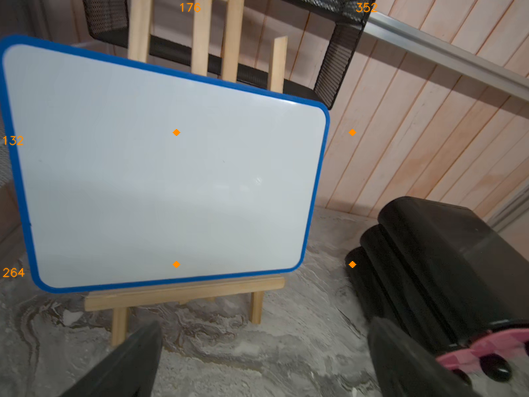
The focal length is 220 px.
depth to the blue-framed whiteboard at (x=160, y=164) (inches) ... 8
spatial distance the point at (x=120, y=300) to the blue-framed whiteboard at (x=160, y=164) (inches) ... 5
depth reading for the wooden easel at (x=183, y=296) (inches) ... 10
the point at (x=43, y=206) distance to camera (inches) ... 7
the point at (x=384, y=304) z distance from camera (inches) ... 13
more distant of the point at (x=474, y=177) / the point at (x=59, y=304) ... point at (x=474, y=177)
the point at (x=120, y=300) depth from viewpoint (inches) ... 9
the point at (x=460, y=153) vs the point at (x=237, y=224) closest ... point at (x=237, y=224)
